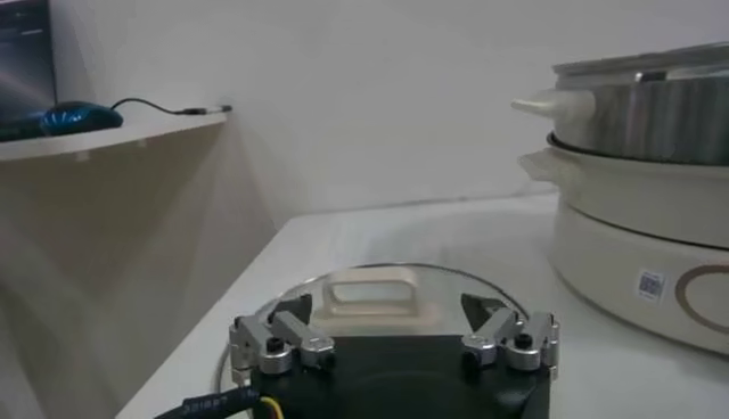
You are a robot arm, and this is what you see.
[request] Between the surface at (662, 243) and the surface at (431, 186), which is nearer the lens?
[reply] The surface at (662, 243).
[request] Judging from the image, how far is the surface at (662, 243) from the surface at (92, 306)? In centimeters, please.
[reply] 104.7 cm.
[request] Which one is more distant from the lens: the surface at (92, 306) or the surface at (553, 200)?
[reply] The surface at (92, 306).
[request] From the camera, how far is the surface at (622, 62)? In centimeters, please.
[reply] 26.8 cm.
[request] In three-dimensional space, how far apart are the surface at (431, 186) and the surface at (490, 98)? In centimeters, please.
[reply] 18.0 cm.
